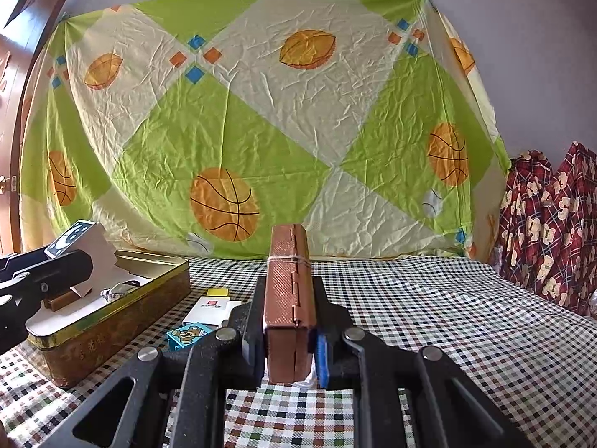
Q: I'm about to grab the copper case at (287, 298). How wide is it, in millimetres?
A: 18 millimetres
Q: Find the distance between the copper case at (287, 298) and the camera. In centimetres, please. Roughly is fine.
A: 9 centimetres
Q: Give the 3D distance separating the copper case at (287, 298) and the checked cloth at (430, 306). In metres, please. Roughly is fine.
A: 0.32 metres
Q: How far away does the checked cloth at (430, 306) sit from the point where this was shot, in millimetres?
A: 313 millimetres
